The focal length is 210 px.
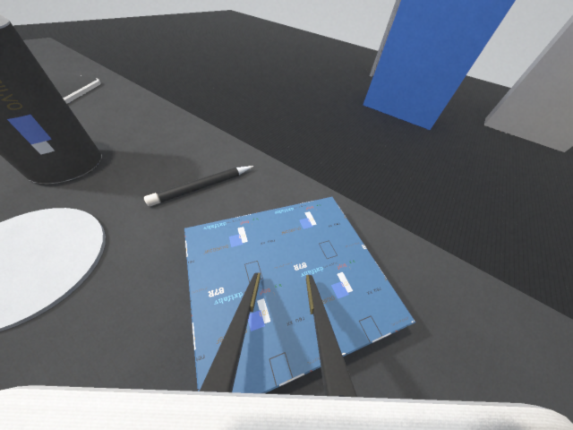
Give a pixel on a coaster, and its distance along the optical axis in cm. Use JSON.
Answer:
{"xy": [45, 260], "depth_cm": 16.0}

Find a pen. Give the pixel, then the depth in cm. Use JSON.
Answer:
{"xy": [193, 185], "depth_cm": 21.7}

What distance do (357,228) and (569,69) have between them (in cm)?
268.4

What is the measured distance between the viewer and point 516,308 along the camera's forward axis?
0.175 m

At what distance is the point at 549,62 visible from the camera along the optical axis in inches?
62.90

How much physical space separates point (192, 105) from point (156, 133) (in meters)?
1.766

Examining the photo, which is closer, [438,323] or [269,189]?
[438,323]

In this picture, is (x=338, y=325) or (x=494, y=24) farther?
(x=494, y=24)

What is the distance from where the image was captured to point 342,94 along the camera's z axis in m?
2.181

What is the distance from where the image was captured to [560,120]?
5.676 feet

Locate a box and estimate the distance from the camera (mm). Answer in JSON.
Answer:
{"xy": [283, 290], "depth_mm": 143}

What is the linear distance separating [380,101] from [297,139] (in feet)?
3.298

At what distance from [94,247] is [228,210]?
0.111 meters

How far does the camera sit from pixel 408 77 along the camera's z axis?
172.4cm

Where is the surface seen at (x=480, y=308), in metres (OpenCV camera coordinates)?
(0.159, 0.077, 0.172)

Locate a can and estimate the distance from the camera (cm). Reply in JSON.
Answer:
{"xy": [38, 119], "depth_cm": 17.4}

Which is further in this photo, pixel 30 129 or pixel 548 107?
pixel 548 107

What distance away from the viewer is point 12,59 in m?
0.151

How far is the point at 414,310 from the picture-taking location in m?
0.166

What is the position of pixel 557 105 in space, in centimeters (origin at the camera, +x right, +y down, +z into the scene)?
(219.1, -88.7, 169.5)

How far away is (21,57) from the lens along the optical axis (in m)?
0.157
